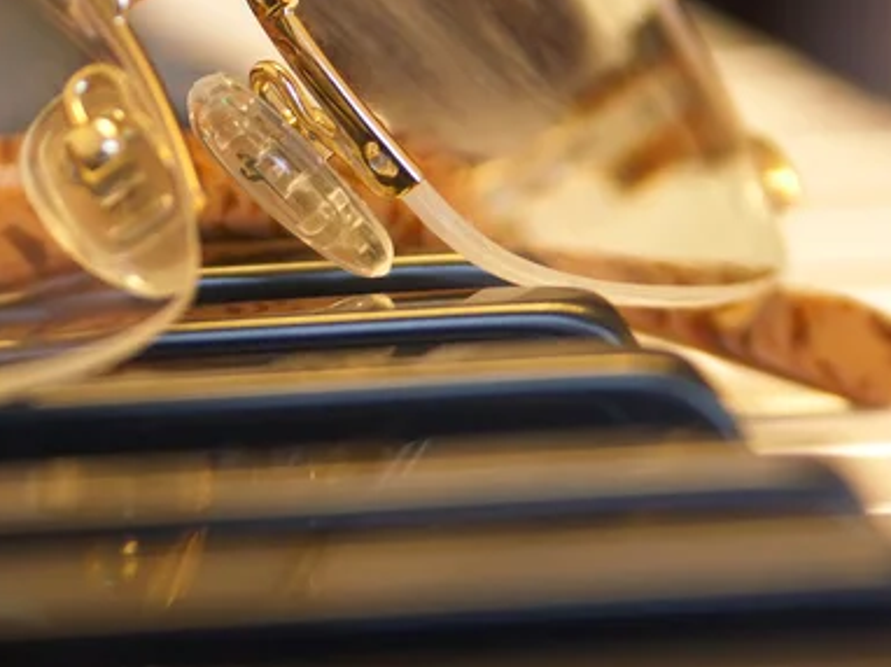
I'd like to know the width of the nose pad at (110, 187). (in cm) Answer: The nose pad at (110, 187): about 1 centimeter.
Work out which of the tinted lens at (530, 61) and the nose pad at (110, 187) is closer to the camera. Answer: The nose pad sits closer.
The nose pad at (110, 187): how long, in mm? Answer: I make the nose pad at (110, 187) about 15 millimeters.
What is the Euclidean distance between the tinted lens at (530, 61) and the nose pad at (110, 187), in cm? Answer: Estimated: 4 centimeters.
